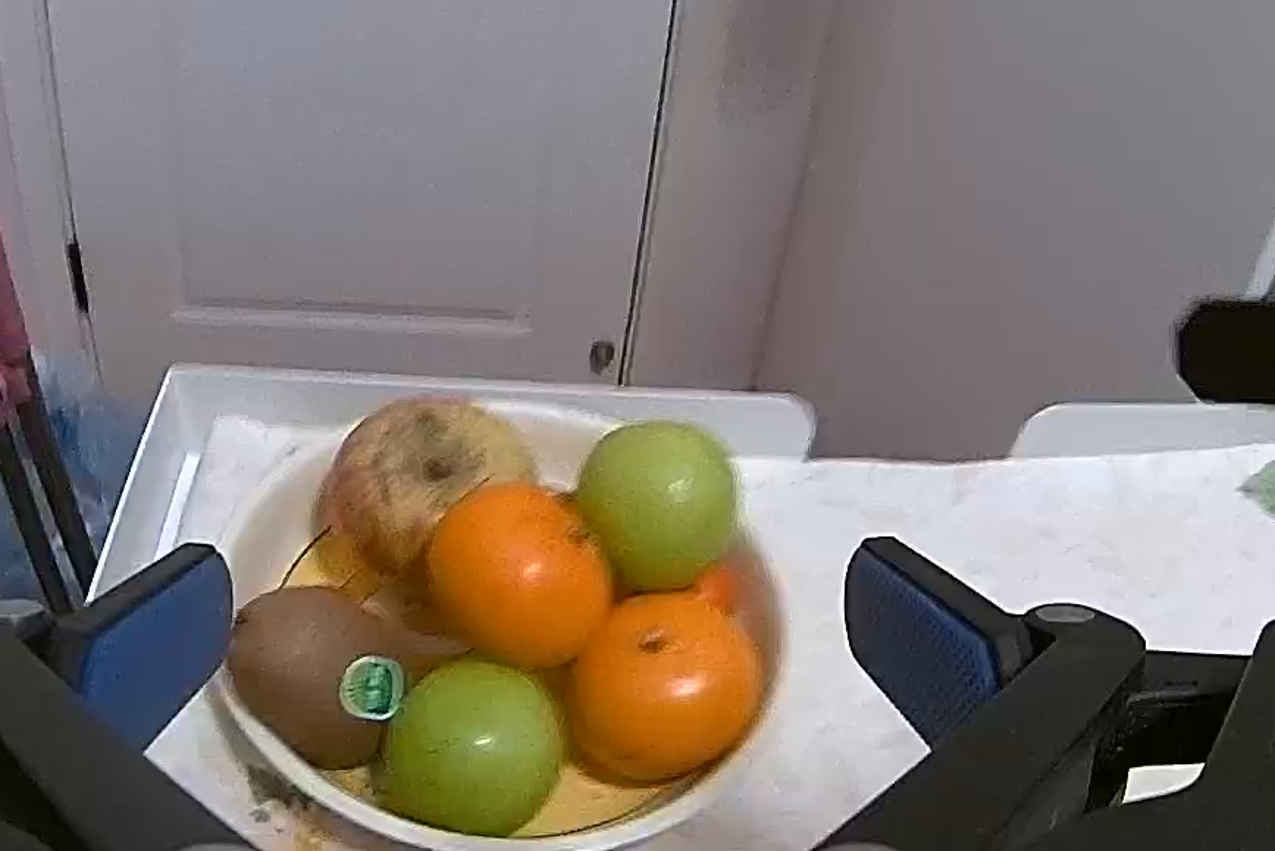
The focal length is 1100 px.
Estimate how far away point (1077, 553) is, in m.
0.445
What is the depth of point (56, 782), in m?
0.068
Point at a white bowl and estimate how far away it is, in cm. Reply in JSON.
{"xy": [767, 694], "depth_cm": 32.9}
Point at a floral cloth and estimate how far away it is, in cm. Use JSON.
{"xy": [1114, 541], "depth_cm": 45.2}
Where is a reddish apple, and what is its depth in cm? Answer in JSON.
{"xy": [414, 474], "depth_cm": 37.1}
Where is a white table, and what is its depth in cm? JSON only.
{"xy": [156, 450], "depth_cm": 42.3}
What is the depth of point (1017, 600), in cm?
42.0
